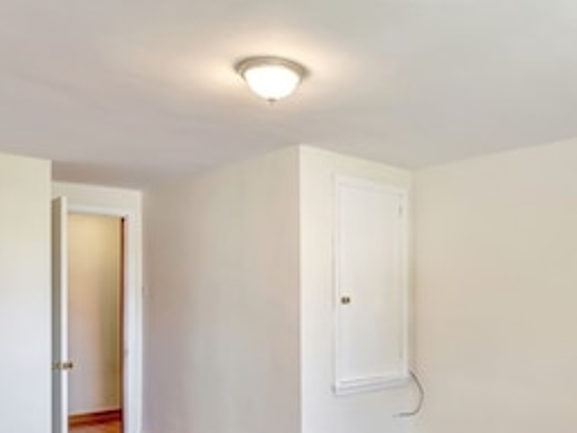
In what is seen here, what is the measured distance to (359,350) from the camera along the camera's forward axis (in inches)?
192

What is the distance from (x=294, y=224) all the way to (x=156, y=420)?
8.86 ft

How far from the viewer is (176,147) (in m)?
4.78

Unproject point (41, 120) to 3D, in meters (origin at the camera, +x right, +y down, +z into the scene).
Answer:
(-1.38, -0.55, 4.14)

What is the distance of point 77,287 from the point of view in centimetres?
795

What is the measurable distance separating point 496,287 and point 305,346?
1.47m

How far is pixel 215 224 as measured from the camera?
554cm

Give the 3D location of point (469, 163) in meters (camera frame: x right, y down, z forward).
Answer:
(1.43, -0.41, 4.87)

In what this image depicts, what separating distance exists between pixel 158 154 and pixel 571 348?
3.25 meters

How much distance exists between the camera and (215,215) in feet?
18.2

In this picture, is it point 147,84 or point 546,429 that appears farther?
point 546,429

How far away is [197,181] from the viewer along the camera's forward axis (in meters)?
5.78

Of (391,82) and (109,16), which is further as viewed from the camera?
(391,82)

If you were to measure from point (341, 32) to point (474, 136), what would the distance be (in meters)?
1.90

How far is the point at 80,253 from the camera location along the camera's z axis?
803cm

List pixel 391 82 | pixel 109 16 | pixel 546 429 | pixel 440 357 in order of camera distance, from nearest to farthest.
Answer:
pixel 109 16, pixel 391 82, pixel 546 429, pixel 440 357

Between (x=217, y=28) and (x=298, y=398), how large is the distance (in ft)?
9.08

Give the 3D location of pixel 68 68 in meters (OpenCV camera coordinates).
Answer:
(-0.96, -0.66, 3.21)

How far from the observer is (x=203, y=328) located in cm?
560

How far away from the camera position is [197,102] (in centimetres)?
366

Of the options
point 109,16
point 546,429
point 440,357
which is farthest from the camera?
point 440,357

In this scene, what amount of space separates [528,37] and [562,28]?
149 millimetres

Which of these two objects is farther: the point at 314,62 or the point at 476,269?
the point at 476,269
